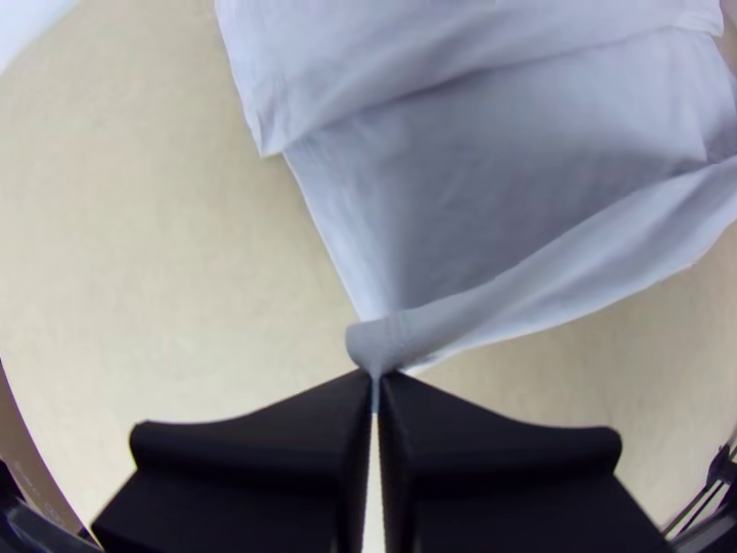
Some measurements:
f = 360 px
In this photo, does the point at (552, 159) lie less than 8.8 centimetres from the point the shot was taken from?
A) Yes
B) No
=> B)
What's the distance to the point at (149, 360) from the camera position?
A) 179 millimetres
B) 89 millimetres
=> A)
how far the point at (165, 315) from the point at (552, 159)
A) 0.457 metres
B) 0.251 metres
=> B)
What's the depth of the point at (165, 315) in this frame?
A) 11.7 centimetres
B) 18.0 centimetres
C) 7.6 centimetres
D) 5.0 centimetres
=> B)
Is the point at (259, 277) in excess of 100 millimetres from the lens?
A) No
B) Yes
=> B)
